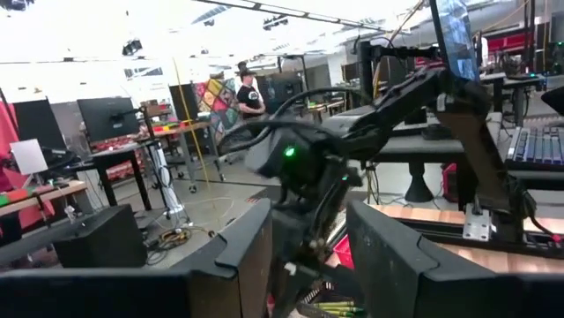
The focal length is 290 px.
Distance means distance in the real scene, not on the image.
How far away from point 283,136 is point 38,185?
2.840 meters

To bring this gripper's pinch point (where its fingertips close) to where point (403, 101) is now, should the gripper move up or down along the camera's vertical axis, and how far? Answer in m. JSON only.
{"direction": "up", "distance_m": 0.102}

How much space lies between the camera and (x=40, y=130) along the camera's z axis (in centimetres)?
343.5

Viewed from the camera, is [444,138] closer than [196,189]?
Yes

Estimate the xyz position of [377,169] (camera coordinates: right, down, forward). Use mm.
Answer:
(1244, 101, 3814)

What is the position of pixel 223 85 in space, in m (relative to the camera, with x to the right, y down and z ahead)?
(-1.198, -1.492, 5.589)

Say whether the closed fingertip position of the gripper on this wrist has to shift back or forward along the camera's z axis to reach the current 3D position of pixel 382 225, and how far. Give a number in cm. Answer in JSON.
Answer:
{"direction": "back", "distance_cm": 2.8}

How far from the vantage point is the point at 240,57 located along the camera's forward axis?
558.2 cm

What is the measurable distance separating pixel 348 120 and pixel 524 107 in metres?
4.585

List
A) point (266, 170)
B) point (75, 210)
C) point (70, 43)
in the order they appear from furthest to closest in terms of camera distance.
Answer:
point (70, 43)
point (75, 210)
point (266, 170)

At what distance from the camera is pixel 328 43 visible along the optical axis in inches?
204.33

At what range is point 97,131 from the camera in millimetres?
2777

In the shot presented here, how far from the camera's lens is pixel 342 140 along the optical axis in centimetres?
32.9

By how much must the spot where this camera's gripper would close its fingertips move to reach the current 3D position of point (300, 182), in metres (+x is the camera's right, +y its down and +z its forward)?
(0.008, 0.004, 0.215)

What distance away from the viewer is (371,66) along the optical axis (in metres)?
1.089

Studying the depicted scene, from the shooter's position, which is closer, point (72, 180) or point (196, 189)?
point (72, 180)

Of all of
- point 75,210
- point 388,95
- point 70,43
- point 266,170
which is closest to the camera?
point 266,170

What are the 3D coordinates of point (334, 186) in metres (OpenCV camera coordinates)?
(0.058, 0.029, 0.334)

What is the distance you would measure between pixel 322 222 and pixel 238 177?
175.01 inches

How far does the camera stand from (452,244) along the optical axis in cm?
67.0

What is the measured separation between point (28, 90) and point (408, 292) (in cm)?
579.8

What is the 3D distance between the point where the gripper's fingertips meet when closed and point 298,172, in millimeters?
207

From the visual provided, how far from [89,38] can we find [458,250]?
18.888 feet

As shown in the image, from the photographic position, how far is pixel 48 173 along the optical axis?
245.5 cm

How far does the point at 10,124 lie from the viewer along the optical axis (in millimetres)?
3022

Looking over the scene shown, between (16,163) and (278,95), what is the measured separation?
313.9 cm

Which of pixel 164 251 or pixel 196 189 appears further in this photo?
pixel 196 189
